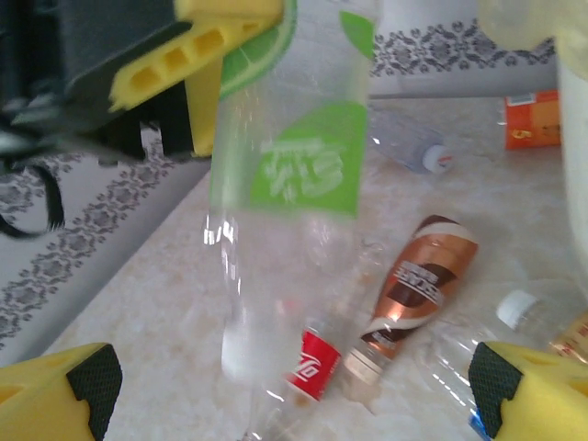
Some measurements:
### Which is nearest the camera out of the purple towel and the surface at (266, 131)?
purple towel not found

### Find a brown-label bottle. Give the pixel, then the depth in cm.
(417, 284), 31.2 cm

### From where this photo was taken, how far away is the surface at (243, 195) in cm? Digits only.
12.5

